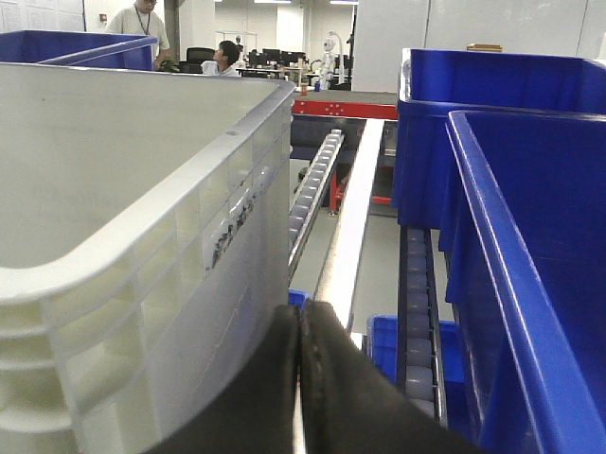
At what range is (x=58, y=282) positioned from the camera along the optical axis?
135mm

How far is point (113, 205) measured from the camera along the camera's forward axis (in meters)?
0.428

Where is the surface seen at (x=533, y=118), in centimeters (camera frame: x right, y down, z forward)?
(25.1, -10.2, 51.4)

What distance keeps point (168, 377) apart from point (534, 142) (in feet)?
1.559

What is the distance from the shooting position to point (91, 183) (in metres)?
0.422

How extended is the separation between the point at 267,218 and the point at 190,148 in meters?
0.116

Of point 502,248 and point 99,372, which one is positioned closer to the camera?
point 99,372

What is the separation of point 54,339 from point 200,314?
0.283 ft

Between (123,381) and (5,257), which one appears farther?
(5,257)

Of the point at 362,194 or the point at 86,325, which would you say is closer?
the point at 86,325

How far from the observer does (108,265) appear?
14.3cm

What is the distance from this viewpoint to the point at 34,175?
43.1cm

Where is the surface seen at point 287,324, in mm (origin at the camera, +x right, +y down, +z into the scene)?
(-3, 25, 103)

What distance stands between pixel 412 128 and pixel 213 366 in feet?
1.395

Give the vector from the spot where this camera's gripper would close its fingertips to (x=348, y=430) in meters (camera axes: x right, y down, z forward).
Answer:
(0.006, 0.000, -0.055)

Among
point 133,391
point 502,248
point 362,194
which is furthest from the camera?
point 362,194

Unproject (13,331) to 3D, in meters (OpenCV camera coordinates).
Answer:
(-0.084, 0.035, 0.137)

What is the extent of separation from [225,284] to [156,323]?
0.232ft

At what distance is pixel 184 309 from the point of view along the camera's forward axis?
0.669 feet

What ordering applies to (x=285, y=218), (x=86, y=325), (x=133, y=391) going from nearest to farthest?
(x=86, y=325) < (x=133, y=391) < (x=285, y=218)

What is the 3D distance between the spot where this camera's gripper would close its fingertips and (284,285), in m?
0.302

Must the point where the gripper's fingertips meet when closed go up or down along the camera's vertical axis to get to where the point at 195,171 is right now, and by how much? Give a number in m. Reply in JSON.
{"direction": "up", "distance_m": 0.047}

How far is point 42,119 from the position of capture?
40.7 centimetres

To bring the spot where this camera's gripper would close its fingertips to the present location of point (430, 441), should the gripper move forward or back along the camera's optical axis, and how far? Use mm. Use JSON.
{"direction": "back", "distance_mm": 58}

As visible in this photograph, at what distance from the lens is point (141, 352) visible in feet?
0.573

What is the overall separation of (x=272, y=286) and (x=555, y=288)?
1.095ft

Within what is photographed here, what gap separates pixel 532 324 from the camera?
0.626 ft
